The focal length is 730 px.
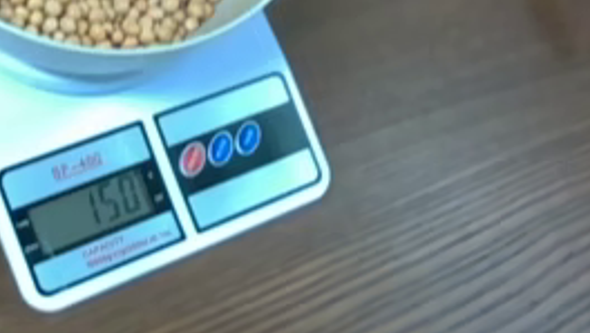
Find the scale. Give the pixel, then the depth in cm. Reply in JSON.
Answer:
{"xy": [276, 186], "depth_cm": 33.8}

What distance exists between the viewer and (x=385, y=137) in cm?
38.6

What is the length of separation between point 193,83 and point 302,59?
0.074m

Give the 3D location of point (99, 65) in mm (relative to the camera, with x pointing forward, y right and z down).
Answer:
(247, -69, -35)

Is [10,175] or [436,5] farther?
[436,5]

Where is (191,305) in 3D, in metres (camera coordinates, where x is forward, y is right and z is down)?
(0.324, -0.047, 0.062)

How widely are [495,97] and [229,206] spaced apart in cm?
17.4

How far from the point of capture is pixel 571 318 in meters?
0.404

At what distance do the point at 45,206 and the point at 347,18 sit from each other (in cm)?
19.2

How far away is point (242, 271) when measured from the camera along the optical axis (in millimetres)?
337

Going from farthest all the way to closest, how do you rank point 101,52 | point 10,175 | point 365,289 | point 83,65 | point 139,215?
point 365,289 > point 139,215 > point 10,175 > point 83,65 > point 101,52

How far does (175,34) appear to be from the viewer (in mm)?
291

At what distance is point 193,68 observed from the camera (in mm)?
326

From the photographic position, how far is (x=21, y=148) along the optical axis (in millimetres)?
287

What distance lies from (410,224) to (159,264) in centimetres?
13.4

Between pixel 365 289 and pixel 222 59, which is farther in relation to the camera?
pixel 365 289

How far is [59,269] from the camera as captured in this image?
28.8 cm

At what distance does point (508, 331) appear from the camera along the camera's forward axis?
1.269 feet
